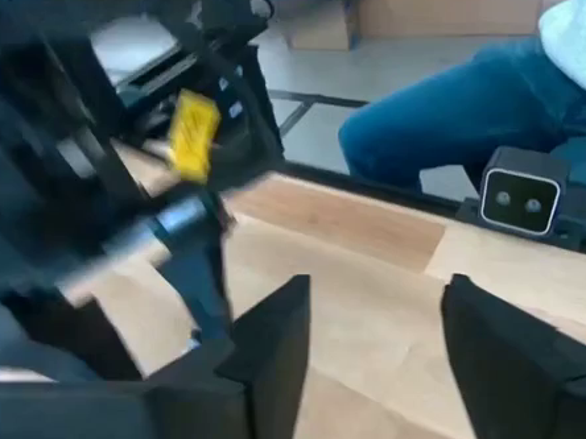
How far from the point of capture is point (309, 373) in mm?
81

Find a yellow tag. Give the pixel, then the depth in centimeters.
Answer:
(193, 136), 16.3 centimeters

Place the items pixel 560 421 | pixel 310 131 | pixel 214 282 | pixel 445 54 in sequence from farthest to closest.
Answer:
pixel 445 54, pixel 310 131, pixel 214 282, pixel 560 421

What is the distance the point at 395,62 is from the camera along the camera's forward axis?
2322 millimetres

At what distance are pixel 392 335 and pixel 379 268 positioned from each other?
5.1 cm

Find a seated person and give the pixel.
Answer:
(551, 112)

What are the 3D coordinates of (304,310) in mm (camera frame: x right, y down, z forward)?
(2, 18, 83)

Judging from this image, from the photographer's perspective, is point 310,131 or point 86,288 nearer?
point 86,288

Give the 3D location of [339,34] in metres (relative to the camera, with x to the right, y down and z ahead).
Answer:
(0.289, -1.120, 2.575)

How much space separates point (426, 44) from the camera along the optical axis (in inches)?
95.01

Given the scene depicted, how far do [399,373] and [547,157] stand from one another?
0.15 m

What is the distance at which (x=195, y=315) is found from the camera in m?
0.19

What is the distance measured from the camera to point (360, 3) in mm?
2568

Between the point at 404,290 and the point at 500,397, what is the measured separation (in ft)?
0.64

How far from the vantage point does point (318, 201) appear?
34.3 cm

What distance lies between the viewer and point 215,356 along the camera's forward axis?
6.6 cm

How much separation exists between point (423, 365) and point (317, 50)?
2.69 metres

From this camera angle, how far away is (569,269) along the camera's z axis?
242 mm

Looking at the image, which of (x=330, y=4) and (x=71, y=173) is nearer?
(x=71, y=173)
